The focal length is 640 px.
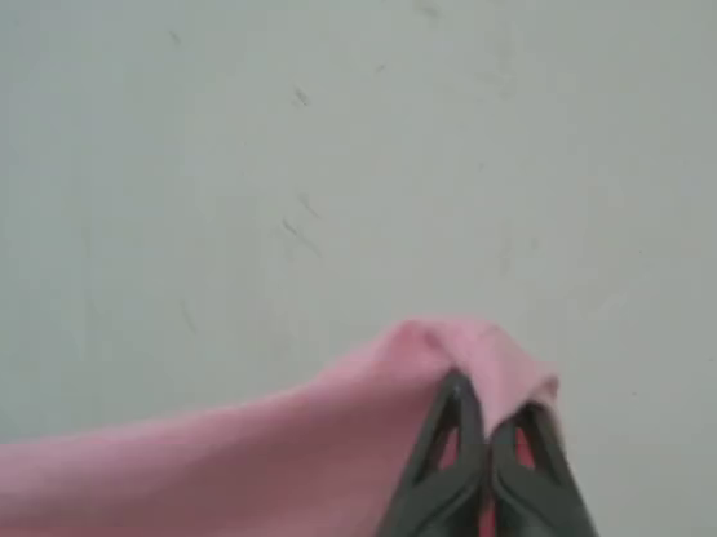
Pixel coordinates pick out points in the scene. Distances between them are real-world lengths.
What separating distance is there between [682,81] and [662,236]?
8.5 centimetres

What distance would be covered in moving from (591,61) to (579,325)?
15.5 cm

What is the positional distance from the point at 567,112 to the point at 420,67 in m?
0.098

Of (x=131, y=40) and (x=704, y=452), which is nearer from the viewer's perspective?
(x=704, y=452)

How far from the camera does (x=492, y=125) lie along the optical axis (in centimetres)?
38.5

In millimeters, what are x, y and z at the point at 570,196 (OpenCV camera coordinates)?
(124, -43, 365)

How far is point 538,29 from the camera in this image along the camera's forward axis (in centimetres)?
36.0

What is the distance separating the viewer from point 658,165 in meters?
0.335

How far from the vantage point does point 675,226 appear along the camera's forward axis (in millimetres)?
334

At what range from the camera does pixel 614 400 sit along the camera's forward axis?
36.8 centimetres

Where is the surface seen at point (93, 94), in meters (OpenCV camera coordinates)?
(-0.206, -0.137, 0.564)

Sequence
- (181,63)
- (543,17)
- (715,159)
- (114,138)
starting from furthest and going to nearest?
1. (114,138)
2. (181,63)
3. (543,17)
4. (715,159)

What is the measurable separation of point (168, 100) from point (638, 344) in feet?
1.261

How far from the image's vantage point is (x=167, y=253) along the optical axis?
21.55 inches

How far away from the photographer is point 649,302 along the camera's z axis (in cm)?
34.8

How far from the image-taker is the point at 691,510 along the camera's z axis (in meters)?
0.350

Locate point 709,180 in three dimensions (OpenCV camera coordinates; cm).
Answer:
(18.9, -4.9, 32.0)

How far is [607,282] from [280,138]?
0.246m

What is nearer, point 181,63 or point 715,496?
point 715,496

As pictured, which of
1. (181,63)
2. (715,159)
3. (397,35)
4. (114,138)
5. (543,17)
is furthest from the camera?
(114,138)

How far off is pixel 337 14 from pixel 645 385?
0.304 m

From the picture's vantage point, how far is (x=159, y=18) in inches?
20.09

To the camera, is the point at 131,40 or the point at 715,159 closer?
the point at 715,159
